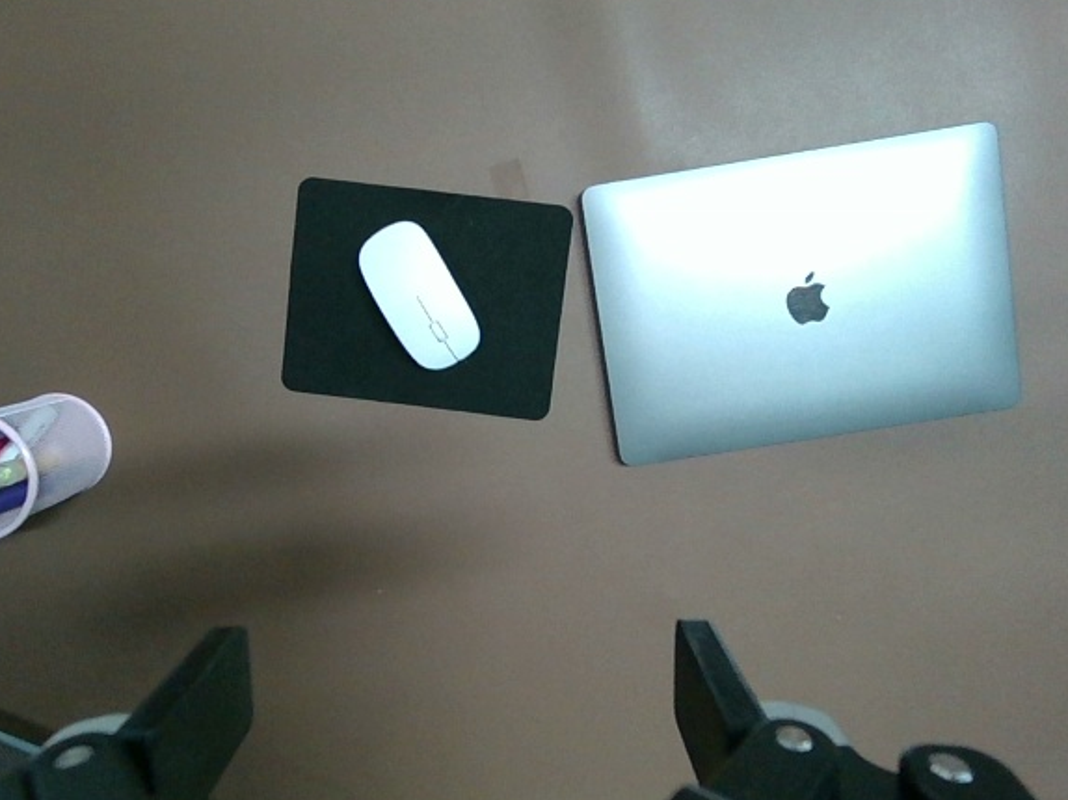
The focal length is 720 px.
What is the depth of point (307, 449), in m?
0.557
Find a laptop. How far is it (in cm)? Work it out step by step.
Pixel: (806, 294)
Opposite edges: (599, 326), (1007, 263)
Apparent size = √((1007 - 599)² + (326 - 263)²) = 413 px
Real size ≈ 30.1 cm
Depth = focal length × real size / apparent size = 720 × 30.1 / 413 = 52.5 cm
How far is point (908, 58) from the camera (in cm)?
51.3
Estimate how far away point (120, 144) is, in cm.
53.5
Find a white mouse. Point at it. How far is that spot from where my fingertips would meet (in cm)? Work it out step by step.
Where the fingertips would meet: pixel (466, 639), depth ≈ 16.4 cm
White mouse: pixel (408, 280), depth ≈ 51.9 cm
Ahead = object depth - fingertip depth = 51.9 - 16.4 = 35.5 cm
Right of the fingertips ≈ -6.4 cm
Down from the fingertips ≈ -12.5 cm
Distance = √(ahead² + right² + down²) = √(35.5² + (-6.4)² + (-12.5)²) = 38.2 cm
